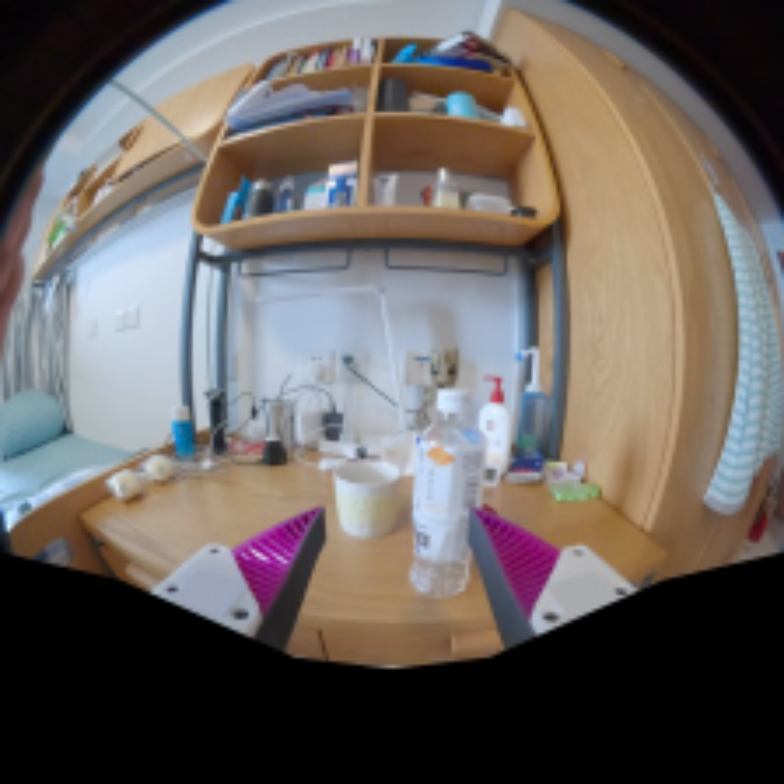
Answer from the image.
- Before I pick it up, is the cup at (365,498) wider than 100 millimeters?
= no
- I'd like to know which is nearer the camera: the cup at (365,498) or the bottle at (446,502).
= bottle
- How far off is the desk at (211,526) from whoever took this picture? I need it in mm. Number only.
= 347
